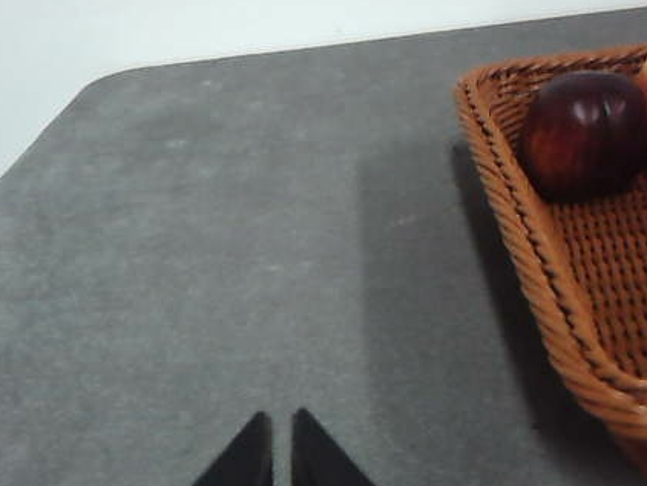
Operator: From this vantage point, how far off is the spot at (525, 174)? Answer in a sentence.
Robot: Looking through the camera, the spot at (525, 174) is about 0.378 m away.
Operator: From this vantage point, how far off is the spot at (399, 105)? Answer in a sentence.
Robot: Looking through the camera, the spot at (399, 105) is about 0.565 m away.
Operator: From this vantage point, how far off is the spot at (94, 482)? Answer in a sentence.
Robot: Looking through the camera, the spot at (94, 482) is about 0.265 m away.
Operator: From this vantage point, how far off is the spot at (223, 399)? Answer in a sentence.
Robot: Looking through the camera, the spot at (223, 399) is about 0.297 m away.
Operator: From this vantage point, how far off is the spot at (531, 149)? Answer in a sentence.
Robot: Looking through the camera, the spot at (531, 149) is about 0.369 m away.
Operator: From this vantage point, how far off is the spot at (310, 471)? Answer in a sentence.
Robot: Looking through the camera, the spot at (310, 471) is about 0.098 m away.
